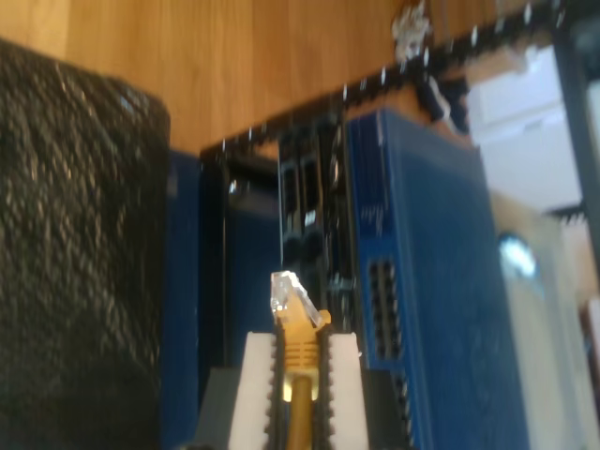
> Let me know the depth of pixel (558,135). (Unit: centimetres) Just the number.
331.9
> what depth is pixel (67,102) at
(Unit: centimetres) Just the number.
51.9
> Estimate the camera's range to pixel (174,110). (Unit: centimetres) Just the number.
180.8
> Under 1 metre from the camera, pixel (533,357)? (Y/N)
Y
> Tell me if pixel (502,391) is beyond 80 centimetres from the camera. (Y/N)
N
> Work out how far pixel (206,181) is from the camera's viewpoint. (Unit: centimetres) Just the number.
69.5
